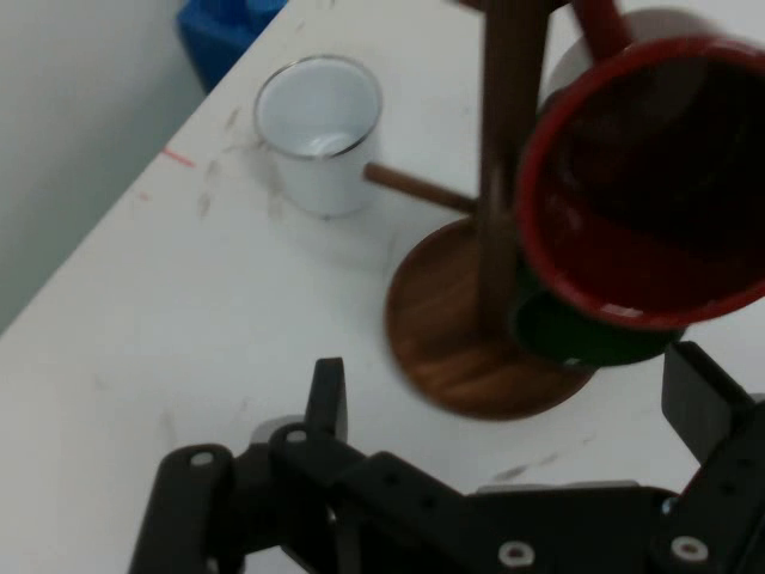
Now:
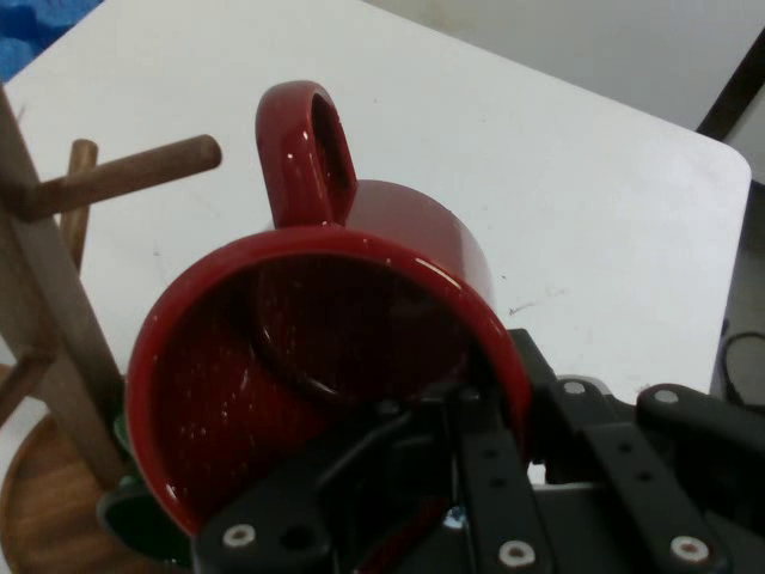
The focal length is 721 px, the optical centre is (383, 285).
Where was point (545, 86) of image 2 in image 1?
out of view
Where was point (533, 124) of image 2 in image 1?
out of view
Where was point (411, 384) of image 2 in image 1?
out of view
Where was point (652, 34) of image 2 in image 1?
out of view
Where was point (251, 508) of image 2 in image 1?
on the gripper
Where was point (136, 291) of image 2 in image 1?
[449, 145]
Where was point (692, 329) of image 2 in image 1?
out of view
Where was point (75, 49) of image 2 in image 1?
out of view
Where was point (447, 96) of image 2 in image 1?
out of view
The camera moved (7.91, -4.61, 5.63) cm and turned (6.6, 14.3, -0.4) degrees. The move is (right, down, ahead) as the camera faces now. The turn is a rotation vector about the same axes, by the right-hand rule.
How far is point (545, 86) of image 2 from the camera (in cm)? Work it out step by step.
In image 1: out of view, so can't triangulate
Depth by eye ~ 65.9 cm
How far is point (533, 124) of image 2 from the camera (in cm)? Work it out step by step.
In image 1: out of view, so can't triangulate
Depth by eye ~ 62.8 cm
